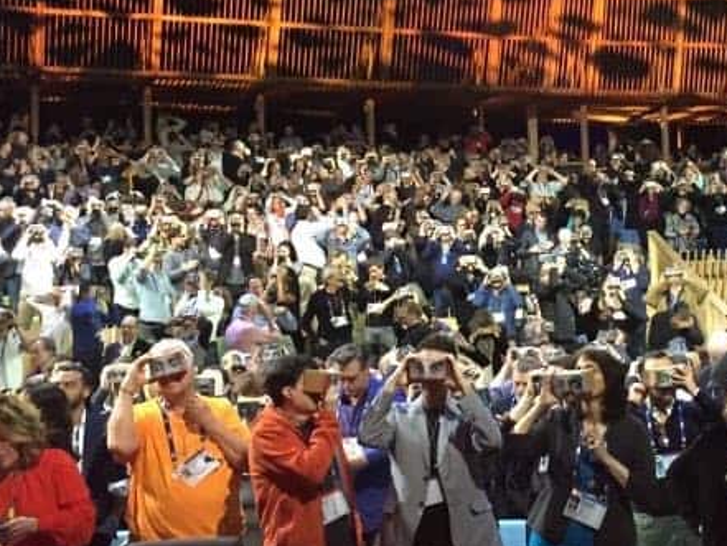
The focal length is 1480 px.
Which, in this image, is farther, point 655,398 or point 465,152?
point 465,152

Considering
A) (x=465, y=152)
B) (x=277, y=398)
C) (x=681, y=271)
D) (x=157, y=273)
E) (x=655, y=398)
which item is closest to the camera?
(x=277, y=398)

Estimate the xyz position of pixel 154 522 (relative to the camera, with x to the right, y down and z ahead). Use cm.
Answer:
(-68, 82, 503)

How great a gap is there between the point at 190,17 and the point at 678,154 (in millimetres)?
8642

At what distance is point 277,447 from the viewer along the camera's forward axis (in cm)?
474

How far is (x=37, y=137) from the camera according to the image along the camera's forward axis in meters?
20.5

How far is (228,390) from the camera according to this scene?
7791 millimetres

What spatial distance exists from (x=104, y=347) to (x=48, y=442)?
623 cm

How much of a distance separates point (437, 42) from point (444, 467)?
17387mm

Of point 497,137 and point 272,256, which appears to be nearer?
point 272,256

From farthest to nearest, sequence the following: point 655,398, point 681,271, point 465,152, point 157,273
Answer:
point 465,152 → point 681,271 → point 157,273 → point 655,398

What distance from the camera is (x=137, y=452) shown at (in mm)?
5050

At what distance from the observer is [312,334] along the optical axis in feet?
41.7

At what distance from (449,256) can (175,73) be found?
8.39 metres

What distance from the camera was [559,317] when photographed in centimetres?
1309

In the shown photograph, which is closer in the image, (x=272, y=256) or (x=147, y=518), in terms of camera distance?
(x=147, y=518)

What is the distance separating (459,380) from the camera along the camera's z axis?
513cm

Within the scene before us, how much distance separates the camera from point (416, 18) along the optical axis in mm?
21827

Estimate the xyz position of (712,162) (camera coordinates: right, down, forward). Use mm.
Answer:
(4817, -1517, 20128)

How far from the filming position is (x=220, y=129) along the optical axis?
2165 centimetres

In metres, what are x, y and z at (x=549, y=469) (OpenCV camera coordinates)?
(0.62, 0.65, 4.97)

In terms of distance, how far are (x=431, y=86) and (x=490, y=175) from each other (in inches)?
170

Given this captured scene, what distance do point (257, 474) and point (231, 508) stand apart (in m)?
0.38
